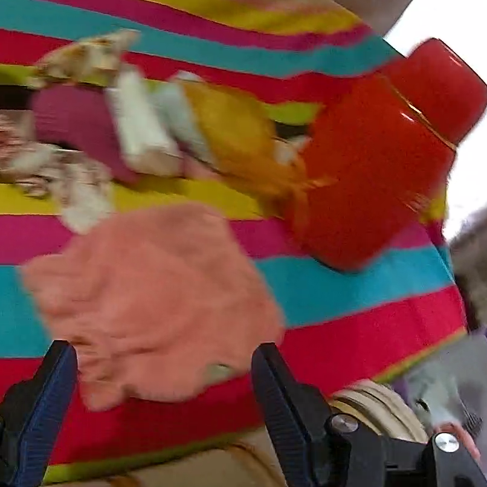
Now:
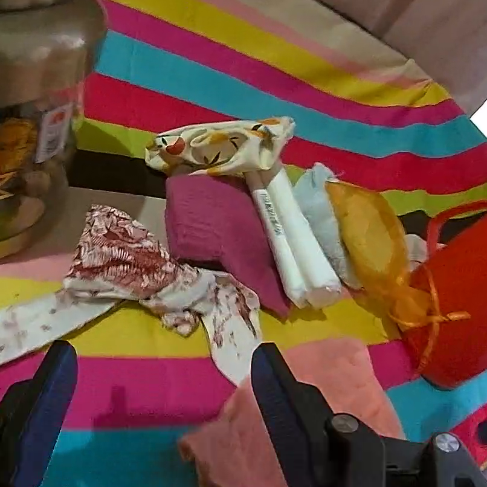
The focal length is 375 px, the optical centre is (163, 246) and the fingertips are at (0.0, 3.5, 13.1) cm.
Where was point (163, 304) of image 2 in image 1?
[15, 170]
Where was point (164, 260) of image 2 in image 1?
[14, 137]
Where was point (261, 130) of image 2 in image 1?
[101, 39]
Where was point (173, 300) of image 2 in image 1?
[22, 166]
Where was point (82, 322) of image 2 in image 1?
out of view
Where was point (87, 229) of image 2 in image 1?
out of view
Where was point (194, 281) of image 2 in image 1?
[38, 150]
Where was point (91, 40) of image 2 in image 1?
out of view
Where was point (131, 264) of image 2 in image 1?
out of view
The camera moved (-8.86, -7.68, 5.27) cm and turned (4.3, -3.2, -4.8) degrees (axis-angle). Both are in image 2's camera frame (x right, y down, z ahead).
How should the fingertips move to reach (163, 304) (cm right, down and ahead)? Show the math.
Match in image 1: (15, 170)
Lens distortion: too large to triangulate
Depth by eye ≈ 20.9 cm
Right of the camera = (x − centre x) × depth / focal length = (163 − 163) × 20.9 / 375 = 0.0 cm
Down from the camera = (y − centre y) × depth / focal length = (304 − 246) × 20.9 / 375 = 3.2 cm
Offset = (right, down, depth) − fingertips = (0.0, 3.2, 20.9) − (0.0, 3.5, 13.1) = (0.0, -0.3, 7.8) cm
If I closed now, would that point be between the fingertips? no
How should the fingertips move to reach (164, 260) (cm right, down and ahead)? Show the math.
Match in image 1: (14, 137)
Lens distortion: too large to triangulate
Depth by eye ≈ 20.9 cm
Right of the camera = (x − centre x) × depth / focal length = (164 − 163) × 20.9 / 375 = 0.1 cm
Down from the camera = (y − centre y) × depth / focal length = (260 − 246) × 20.9 / 375 = 0.8 cm
Offset = (right, down, depth) − fingertips = (0.1, 0.8, 20.9) − (0.0, 3.5, 13.1) = (0.1, -2.7, 7.8) cm
If I closed now, would that point be between the fingertips? no
